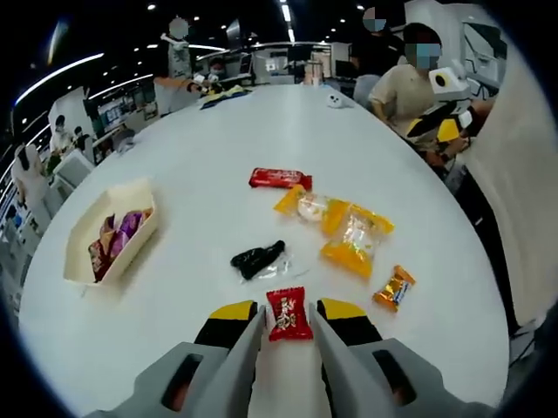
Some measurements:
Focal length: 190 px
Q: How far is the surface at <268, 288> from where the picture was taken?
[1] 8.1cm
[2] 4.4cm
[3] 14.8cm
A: 3
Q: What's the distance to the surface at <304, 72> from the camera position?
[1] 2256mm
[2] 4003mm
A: 2
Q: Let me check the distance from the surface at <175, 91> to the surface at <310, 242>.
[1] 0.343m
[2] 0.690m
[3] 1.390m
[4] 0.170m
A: 3
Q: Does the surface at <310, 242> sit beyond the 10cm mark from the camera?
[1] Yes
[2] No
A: 1
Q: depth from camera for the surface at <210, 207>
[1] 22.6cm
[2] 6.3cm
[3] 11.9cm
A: 1
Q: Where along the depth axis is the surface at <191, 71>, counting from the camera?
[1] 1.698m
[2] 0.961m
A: 2
